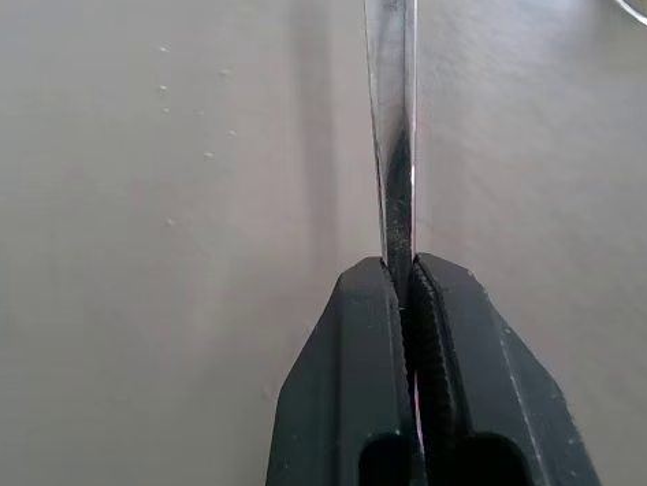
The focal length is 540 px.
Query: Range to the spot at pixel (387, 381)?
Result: approx. 2.5 inches
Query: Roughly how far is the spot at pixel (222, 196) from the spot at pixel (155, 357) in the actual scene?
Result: approx. 1.8 inches
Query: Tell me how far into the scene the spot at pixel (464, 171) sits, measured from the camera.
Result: approx. 5.9 inches
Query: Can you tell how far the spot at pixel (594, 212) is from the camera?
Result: approx. 5.7 inches
